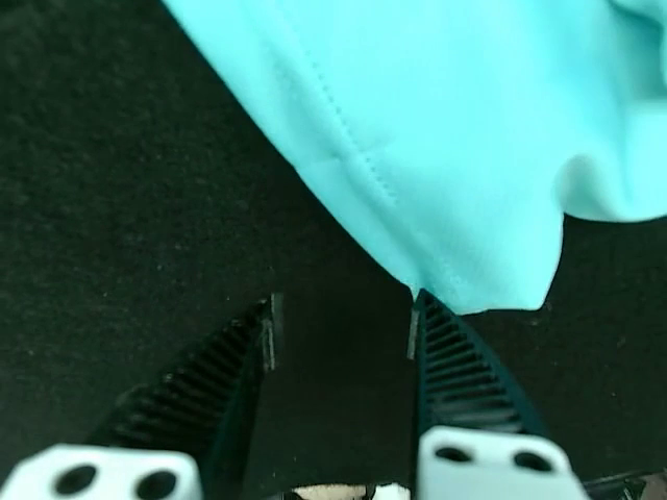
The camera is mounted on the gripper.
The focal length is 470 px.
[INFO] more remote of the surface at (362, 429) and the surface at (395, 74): the surface at (362, 429)
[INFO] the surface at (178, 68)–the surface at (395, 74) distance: 50 mm
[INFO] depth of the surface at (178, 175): 125 mm
